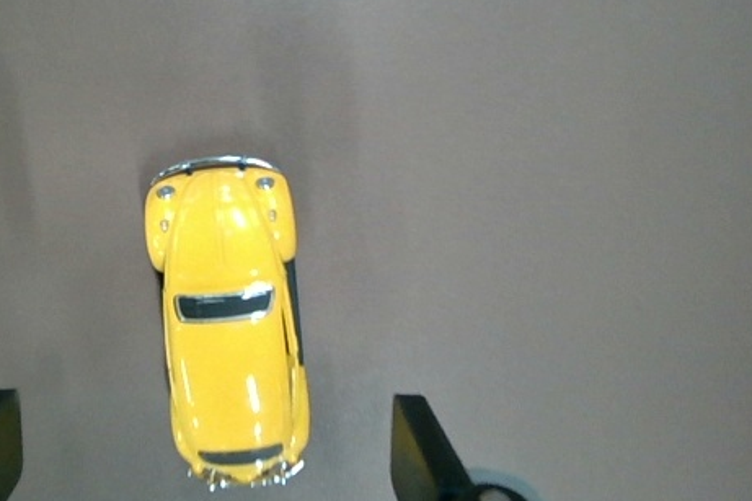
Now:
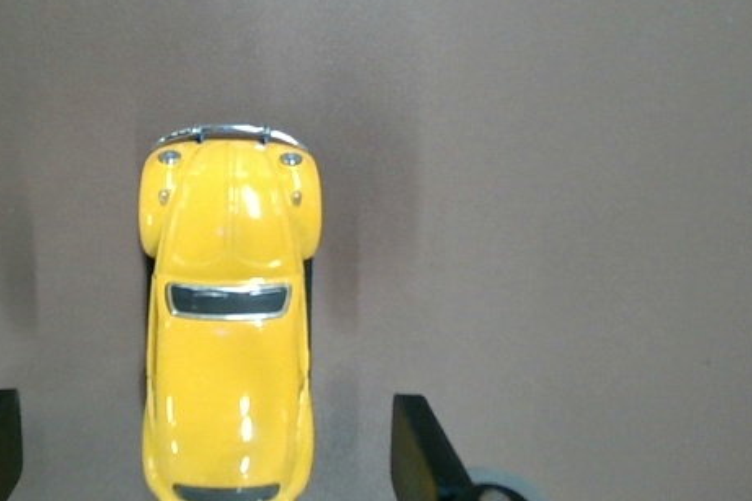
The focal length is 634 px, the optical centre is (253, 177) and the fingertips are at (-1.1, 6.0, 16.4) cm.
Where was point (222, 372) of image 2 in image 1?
[227, 361]
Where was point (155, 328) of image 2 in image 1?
[169, 333]
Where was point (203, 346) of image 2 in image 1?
[209, 343]
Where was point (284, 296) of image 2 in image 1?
[270, 296]
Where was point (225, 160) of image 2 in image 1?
[212, 189]
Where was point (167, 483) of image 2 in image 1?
[193, 451]
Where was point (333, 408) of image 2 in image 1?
[325, 377]
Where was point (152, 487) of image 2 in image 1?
[183, 454]
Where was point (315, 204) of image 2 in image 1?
[289, 218]
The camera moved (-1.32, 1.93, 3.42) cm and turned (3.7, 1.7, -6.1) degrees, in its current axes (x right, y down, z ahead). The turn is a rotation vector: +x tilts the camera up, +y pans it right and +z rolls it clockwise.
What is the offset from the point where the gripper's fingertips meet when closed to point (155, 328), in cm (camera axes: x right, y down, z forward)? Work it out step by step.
In image 1: (169, 333)
Lens distortion: small
With the camera's turn undone = (169, 333) rotated by (-3.7, -1.7, 6.1) degrees = (129, 367)
Shift in y = 367 - 328 = 39 px
Pixels from centre = 367 - 177 = 190 px
Depth = (focal length * move down - pixels from centre * move ahead) / shift = (634 * 1.93 - 190 * 3.42) / 39 = (1223.62 - 649.8) / 39 = 573.82 / 39 = 14.7 cm
Right of the camera = (x - centre x) * depth / focal length = (155 - 253) * 14.7 / 634 = -2.3 cm
Down from the camera = (y - centre y) * depth / focal length = (328 - 177) * 14.7 / 634 = 3.5 cm
From the fingertips = (right, down, depth) - fingertips = (-2.3, 3.5, 14.7) - (-1.1, 6.0, 16.4) = (-1.2, -2.5, -1.7) cm
Between the fingers? no
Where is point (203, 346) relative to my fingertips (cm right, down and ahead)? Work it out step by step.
In image 1: (209, 343)
Lens distortion: small
With the camera's turn undone = (209, 343) rotated by (-3.7, -1.7, 6.1) degrees = (169, 381)
Shift in y = 381 - 346 = 35 px
Pixels from centre = 381 - 177 = 204 px
Depth = (focal length * move down - pixels from centre * move ahead) / shift = (634 * 1.93 - 204 * 3.42) / 35 = (1223.62 - 697.68) / 35 = 525.94 / 35 = 15.0 cm
Right of the camera = (x - centre x) * depth / focal length = (203 - 253) * 15.0 / 634 = -1.2 cm
Down from the camera = (y - centre y) * depth / focal length = (346 - 177) * 15.0 / 634 = 4.0 cm
From the fingertips = (right, down, depth) - fingertips = (-1.2, 4.0, 15.0) - (-1.1, 6.0, 16.4) = (-0.1, -2.0, -1.4) cm
Between the fingers? no
